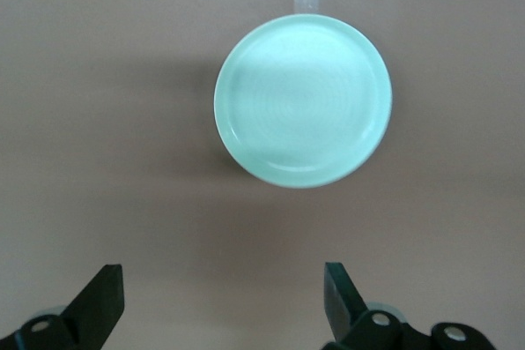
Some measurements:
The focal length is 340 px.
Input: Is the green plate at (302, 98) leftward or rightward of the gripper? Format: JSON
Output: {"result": "right"}
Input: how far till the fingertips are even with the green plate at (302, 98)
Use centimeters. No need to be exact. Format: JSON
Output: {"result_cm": 21}
